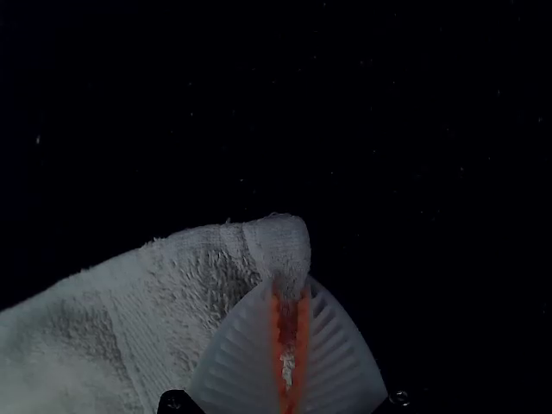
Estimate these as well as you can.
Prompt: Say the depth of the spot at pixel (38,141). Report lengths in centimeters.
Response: 16 cm

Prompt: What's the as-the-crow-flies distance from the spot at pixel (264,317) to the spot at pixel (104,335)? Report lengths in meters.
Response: 0.07 m

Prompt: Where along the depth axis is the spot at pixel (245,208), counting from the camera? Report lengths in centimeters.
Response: 11 cm

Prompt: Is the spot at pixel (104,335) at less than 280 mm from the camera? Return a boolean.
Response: True

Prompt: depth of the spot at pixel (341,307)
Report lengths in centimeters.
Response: 10 cm

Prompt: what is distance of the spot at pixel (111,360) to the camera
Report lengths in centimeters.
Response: 14 cm

